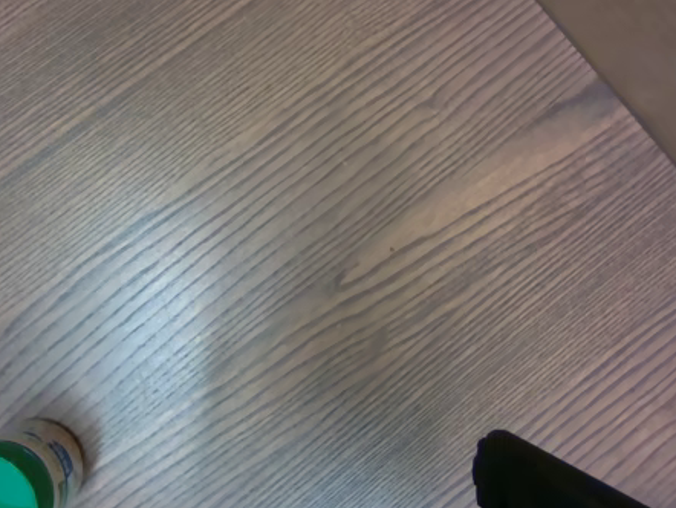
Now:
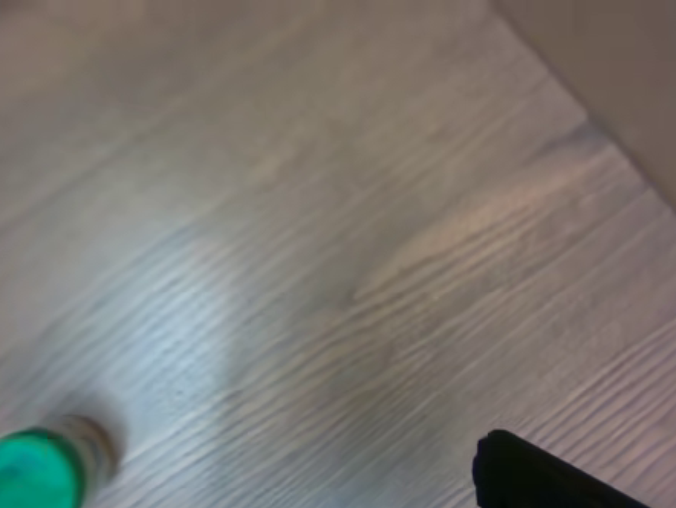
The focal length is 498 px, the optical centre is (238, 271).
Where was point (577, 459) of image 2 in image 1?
[578, 448]
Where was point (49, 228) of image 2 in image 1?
[5, 214]
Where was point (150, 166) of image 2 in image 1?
[115, 141]
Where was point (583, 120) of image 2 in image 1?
[591, 80]
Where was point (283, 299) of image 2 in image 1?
[266, 285]
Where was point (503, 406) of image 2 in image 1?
[503, 393]
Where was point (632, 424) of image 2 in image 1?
[637, 408]
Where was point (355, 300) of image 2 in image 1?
[344, 285]
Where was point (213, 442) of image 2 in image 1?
[194, 442]
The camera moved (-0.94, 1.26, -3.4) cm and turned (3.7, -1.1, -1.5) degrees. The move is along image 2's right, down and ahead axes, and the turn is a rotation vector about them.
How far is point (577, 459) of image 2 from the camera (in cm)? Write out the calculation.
Same point in image 1: (578, 448)
Lens distortion: small
Without the rotation = (578, 448) rotated by (-3.7, 1.1, 1.5) degrees = (596, 497)
Shift in y = 497 - 459 = 38 px
Pixels from centre = 497 - 271 = 226 px
Depth = (focal length × move down - pixels from centre × move ahead) / shift = (498 × 1.26 - 226 × (-3.4)) / 38 = (627.48 - (-768.4)) / 38 = 1395.88 / 38 = 36.7 cm
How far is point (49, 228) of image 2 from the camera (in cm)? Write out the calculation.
Same point in image 1: (5, 214)
Lens distortion: small
Without the rotation = (5, 214) rotated by (-3.7, 1.1, 1.5) degrees = (19, 241)
Shift in x = 19 - 49 = -30 px
Pixels from centre = 19 - 238 = -219 px
Depth = (focal length × move right - pixels from centre × move ahead) / shift = (498 × (-0.94) - (-219) × (-3.4)) / (-30) = (-468.12 - 744.6) / (-30) = -1212.72 / (-30) = 40.4 cm
